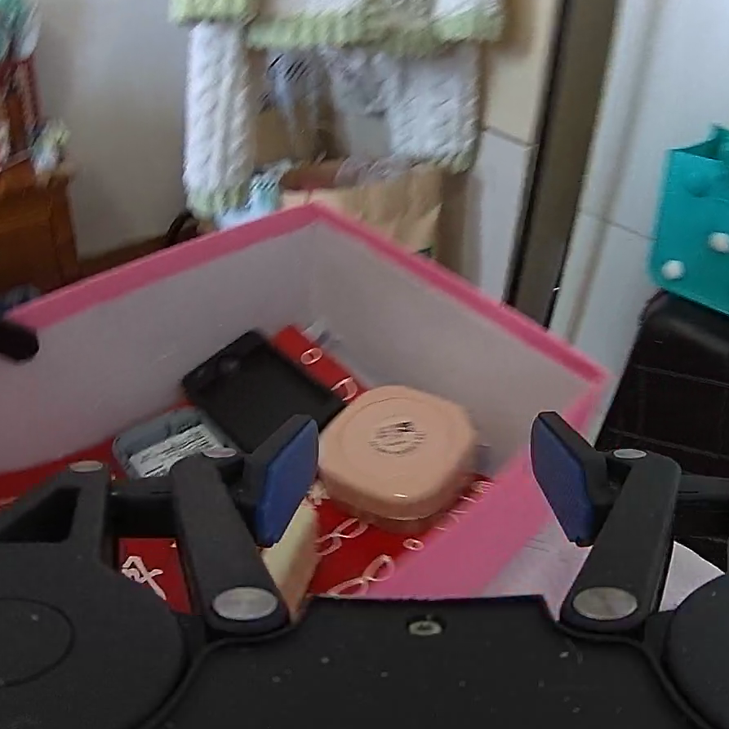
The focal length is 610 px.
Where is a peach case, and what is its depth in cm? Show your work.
Position in the image: (397, 451)
Endpoints: (351, 513), (445, 398)
Span in pixels = sqrt((445 - 351)^2 + (513 - 398)^2) = 149 px
Real span: about 7.7 cm
Distance from the camera = focal length * real span / span in pixels = 610 * 7.7 / 149 = 31.5 cm
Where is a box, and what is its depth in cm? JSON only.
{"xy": [473, 297], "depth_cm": 30.2}
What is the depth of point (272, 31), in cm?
85.8
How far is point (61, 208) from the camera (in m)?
1.001
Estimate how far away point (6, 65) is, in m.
0.991
